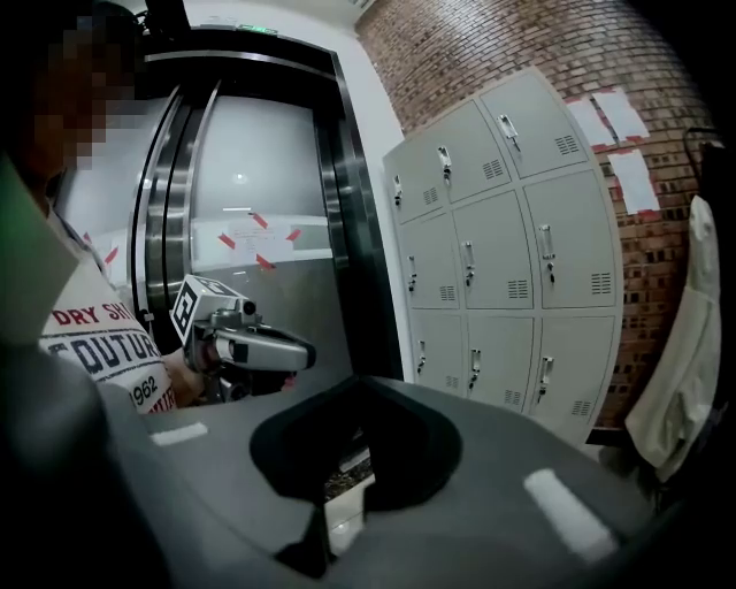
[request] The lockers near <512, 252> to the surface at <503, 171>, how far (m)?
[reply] 0.297 m
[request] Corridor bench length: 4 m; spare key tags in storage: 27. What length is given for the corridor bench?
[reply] The corridor bench is given as 4 m long.
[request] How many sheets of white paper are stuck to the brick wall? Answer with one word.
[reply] Three
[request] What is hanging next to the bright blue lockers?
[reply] The lockers are grey rather than bright blue, and a pale piece of cloth or clothing hangs to the right of them.
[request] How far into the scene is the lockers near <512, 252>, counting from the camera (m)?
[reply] 0.502 m
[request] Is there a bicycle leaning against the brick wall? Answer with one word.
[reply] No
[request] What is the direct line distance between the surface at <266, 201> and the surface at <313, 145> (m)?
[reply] 0.538 m
